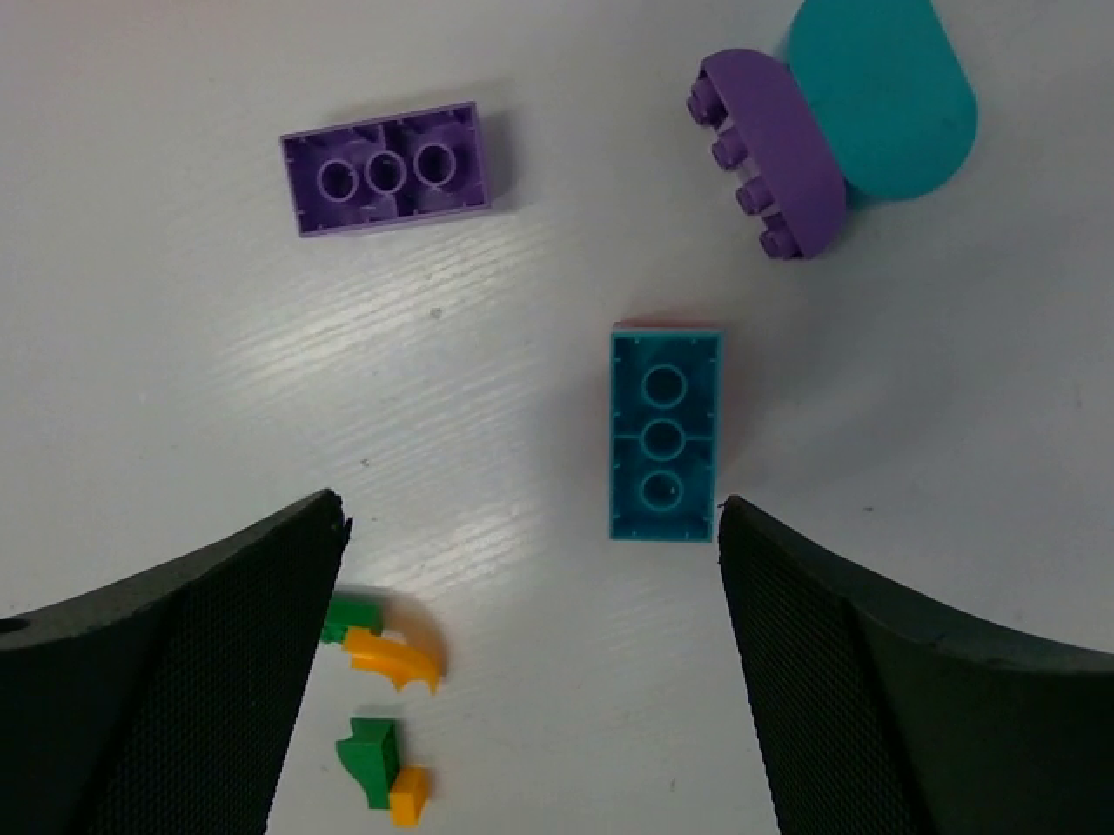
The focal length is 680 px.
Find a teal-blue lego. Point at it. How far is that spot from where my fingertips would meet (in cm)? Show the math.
Where the fingertips would meet: pixel (527, 502), depth ≈ 14.9 cm
Teal-blue lego: pixel (664, 369), depth ≈ 19.8 cm
Ahead = object depth − fingertip depth = 19.8 − 14.9 = 4.9 cm
Right of the fingertips ≈ 3.8 cm
Down from the fingertips ≈ -3.3 cm
Distance = √(ahead² + right² + down²) = √(4.9² + 3.8² + (-3.3)²) = 7.0 cm
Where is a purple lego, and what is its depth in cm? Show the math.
Location: (411, 166)
Opposite edges: (291, 188), (483, 154)
Size in pixels = √((483 − 291)² + (188 − 154)²) = 195 px
Actual size ≈ 6.4 cm
Distance from the camera = focal length × actual size ÷ size in pixels = 680 × 6.4 ÷ 195 = 22.3 cm
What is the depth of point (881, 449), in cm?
23.3
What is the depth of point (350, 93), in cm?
22.9
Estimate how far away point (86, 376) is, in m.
0.267
